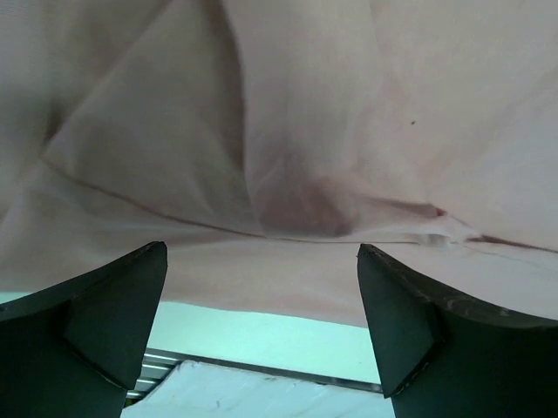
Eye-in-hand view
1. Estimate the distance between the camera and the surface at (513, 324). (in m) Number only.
0.061
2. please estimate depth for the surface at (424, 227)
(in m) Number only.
0.221
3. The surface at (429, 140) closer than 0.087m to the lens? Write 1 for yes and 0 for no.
0
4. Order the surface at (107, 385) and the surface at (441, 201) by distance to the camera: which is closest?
surface at (107, 385)
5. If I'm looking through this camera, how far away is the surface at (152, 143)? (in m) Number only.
0.160
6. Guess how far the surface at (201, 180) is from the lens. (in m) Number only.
0.178
